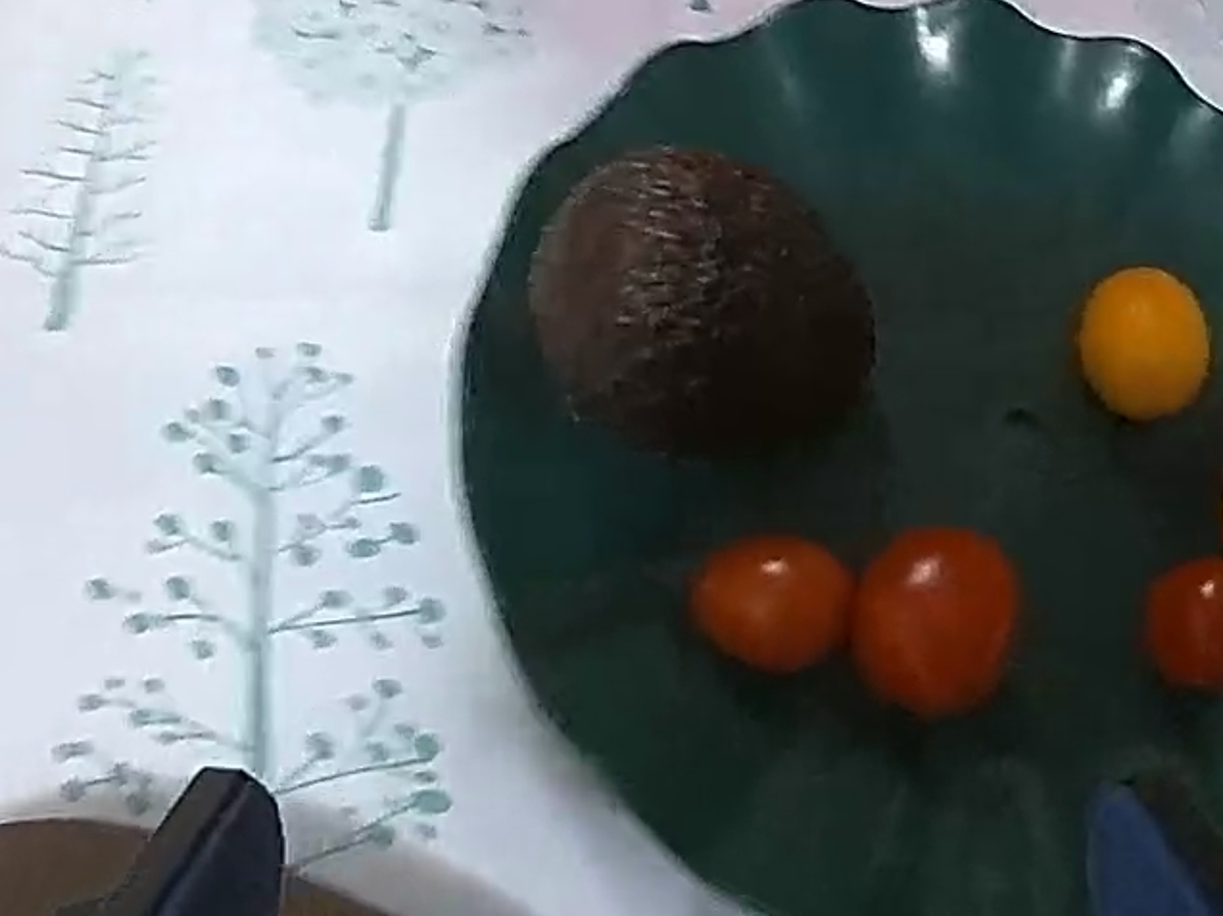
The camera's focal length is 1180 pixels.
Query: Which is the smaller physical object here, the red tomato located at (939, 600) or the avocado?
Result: red tomato
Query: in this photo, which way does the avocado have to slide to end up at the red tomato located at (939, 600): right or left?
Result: right
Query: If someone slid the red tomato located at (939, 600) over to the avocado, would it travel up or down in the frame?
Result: up
